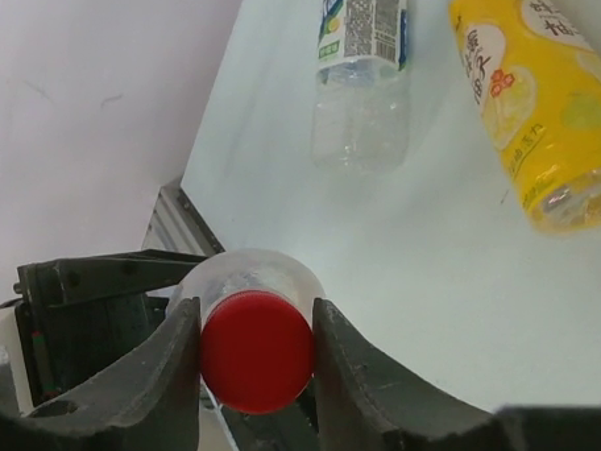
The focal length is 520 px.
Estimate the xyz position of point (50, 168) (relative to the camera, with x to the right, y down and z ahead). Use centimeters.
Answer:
(-36.5, -8.4, 73.0)

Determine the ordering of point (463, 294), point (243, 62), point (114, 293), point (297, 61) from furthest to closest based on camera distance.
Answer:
point (243, 62) > point (297, 61) > point (463, 294) > point (114, 293)

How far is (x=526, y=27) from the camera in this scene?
0.993 feet

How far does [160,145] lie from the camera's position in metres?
0.797

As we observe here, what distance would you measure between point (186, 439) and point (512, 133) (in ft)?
0.822

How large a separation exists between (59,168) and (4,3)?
22.7 centimetres

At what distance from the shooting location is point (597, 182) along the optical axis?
0.263m

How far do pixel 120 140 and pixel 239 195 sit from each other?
9.52 inches

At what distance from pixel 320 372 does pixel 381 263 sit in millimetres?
323

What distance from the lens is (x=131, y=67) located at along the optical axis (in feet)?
2.343

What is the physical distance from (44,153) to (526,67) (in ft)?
2.121

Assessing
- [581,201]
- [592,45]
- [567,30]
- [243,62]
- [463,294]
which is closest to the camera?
[581,201]

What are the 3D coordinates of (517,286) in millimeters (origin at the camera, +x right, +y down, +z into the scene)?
(142, 41, 347)

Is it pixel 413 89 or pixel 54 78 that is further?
pixel 54 78

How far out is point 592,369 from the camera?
305mm

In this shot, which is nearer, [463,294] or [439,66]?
[463,294]

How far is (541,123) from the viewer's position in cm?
27.6

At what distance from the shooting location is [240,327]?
4.96 inches

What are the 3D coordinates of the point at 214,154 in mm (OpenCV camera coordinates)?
(-120, -97, 712)

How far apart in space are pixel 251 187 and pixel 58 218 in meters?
0.352

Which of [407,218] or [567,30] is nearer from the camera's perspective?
[567,30]

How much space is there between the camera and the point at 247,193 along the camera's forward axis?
0.630 metres

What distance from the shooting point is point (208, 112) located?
73.5cm
